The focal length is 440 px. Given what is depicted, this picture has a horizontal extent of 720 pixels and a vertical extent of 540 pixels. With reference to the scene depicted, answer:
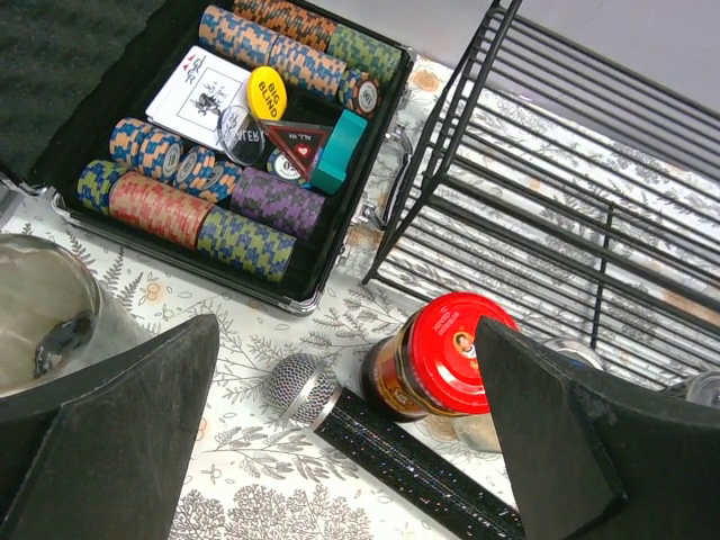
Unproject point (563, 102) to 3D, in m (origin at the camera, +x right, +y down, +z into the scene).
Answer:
(0.238, -0.192, 0.492)

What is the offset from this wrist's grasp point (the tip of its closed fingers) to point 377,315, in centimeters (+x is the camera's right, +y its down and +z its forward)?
(2.4, 1.7, 22.5)

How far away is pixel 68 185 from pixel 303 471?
269 mm

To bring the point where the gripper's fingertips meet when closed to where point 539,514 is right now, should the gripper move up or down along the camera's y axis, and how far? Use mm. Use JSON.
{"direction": "down", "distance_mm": 37}

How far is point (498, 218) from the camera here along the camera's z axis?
437 millimetres

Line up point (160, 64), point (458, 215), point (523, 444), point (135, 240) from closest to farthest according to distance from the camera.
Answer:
point (523, 444)
point (458, 215)
point (135, 240)
point (160, 64)

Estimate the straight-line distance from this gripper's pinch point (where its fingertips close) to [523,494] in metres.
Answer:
0.07

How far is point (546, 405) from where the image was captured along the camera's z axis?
9.7 cm

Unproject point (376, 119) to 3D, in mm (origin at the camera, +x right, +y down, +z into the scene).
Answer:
(23, -141, 402)

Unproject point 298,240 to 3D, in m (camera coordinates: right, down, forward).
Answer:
(-0.042, -0.027, 0.353)

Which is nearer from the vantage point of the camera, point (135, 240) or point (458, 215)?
point (458, 215)

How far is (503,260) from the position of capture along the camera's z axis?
420 millimetres

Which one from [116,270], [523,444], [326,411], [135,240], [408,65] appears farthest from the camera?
[408,65]

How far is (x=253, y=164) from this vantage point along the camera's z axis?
0.37 meters

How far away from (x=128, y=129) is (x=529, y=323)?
37.1 centimetres

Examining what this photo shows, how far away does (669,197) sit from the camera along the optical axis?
19.52 inches

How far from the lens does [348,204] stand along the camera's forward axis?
36.6 cm

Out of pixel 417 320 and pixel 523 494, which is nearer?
pixel 523 494

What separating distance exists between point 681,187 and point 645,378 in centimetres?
24.9

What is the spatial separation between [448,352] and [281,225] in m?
0.17

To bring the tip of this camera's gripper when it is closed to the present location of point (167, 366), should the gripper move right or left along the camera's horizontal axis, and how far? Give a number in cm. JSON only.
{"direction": "left", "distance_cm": 4.5}

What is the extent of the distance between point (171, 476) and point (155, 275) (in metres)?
0.26

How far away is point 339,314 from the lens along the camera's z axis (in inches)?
14.44

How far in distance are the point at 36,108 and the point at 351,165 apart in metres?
0.23

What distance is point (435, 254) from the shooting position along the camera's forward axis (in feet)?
1.33

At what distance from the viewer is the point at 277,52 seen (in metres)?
0.39

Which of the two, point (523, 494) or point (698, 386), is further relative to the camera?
point (698, 386)
